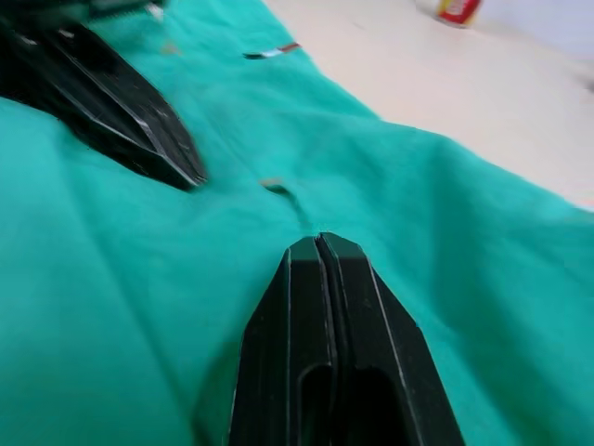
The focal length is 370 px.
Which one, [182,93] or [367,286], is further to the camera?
[182,93]

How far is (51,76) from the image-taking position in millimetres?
120

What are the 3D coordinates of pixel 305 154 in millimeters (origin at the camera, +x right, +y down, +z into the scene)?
(3, -26, 148)

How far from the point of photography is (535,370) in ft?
0.264

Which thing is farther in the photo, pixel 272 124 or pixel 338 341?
pixel 272 124

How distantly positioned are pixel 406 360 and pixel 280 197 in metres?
0.079

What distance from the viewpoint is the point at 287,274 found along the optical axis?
0.071 meters

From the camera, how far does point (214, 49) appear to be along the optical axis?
0.230 metres

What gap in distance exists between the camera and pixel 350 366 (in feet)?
0.191

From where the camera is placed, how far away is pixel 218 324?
85 mm

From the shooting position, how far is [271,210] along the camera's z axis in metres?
0.122

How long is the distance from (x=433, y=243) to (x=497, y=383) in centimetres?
4.4

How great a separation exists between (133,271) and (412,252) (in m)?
0.081

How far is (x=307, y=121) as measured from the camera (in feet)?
0.525

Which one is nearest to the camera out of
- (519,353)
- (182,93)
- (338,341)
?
(338,341)

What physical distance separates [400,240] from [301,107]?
0.087 meters

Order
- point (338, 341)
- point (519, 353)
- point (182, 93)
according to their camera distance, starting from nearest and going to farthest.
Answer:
point (338, 341) → point (519, 353) → point (182, 93)

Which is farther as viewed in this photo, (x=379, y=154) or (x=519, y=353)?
(x=379, y=154)

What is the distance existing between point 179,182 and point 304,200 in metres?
0.044

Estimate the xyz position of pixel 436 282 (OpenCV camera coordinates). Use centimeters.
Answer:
(4.1, 1.8, 10.6)

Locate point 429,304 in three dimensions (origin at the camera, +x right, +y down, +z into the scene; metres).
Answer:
(0.037, 0.023, 0.101)

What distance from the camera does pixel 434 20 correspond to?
1.910ft

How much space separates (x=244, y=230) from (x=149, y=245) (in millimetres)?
28
